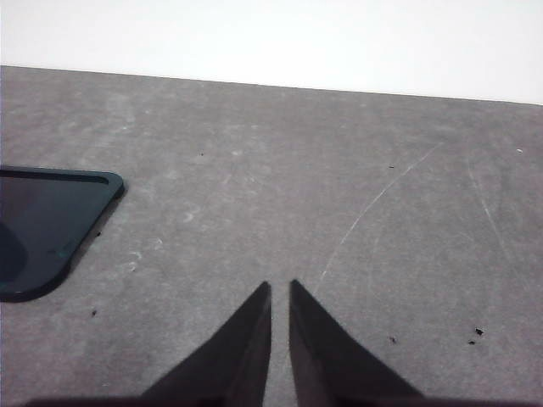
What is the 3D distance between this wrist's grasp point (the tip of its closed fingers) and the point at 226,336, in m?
0.038

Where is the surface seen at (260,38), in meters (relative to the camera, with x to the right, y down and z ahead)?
(-0.030, -0.283, 0.662)

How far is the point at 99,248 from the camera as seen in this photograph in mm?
305

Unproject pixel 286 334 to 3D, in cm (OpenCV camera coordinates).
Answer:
(0.5, 8.6, 24.9)

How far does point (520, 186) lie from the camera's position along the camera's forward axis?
0.446 metres

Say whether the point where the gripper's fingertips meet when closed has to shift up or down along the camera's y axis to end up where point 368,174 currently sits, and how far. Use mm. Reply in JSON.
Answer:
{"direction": "up", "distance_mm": 62}

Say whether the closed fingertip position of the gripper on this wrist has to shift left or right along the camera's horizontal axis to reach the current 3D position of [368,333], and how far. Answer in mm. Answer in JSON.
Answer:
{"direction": "right", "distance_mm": 59}

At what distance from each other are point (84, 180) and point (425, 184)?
1.184 ft

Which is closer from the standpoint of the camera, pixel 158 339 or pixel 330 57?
pixel 158 339

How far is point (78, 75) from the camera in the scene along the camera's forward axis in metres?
0.663

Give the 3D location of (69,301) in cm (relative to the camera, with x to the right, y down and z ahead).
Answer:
(-14.0, 6.7, 25.9)

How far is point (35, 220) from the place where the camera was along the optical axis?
320 mm

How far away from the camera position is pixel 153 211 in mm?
351

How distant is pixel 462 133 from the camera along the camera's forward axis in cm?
57.3

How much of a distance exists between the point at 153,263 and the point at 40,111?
363 millimetres

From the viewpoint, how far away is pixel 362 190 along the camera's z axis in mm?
412

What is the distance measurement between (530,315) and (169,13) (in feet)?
2.142

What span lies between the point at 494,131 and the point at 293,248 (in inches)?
17.22

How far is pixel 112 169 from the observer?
1.342 feet

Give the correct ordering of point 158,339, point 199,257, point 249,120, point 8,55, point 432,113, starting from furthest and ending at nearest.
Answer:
1. point 8,55
2. point 432,113
3. point 249,120
4. point 199,257
5. point 158,339

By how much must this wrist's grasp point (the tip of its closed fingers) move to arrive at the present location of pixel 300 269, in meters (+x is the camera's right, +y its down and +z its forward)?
(0.017, 0.023, 0.179)

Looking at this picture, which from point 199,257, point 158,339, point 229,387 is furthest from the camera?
point 199,257

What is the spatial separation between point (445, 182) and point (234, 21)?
0.441 meters

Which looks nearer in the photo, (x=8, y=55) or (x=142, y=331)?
(x=142, y=331)

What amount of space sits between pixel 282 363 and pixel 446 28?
635mm

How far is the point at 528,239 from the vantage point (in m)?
0.358

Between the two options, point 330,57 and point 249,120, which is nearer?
point 249,120
